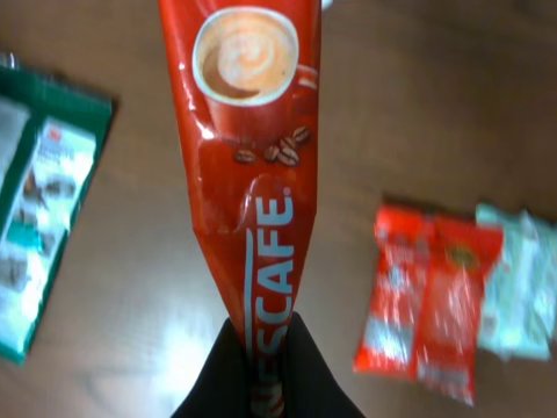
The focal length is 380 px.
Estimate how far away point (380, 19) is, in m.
0.367
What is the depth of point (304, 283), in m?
0.385
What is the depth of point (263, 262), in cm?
7.3
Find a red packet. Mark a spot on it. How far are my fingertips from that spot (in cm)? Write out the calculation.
Where the fingertips would meet: pixel (254, 345), depth ~ 9.5 cm
Red packet: pixel (440, 251), depth ~ 34.3 cm
Forward = object depth - fingertip depth = 34.3 - 9.5 = 24.8 cm
Right of the fingertips ~ 17.0 cm
Down from the fingertips ~ 0.5 cm
Straight-line distance = sqrt(forward**2 + right**2 + down**2) = sqrt(24.8**2 + 17.0**2 + 0.5**2) = 30.1 cm
